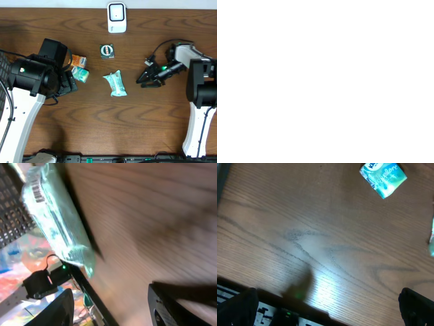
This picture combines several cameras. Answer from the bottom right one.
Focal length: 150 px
### How far away from the fingertips is the teal packet located at (383,177)? Give it in centimeters.
25.8 cm

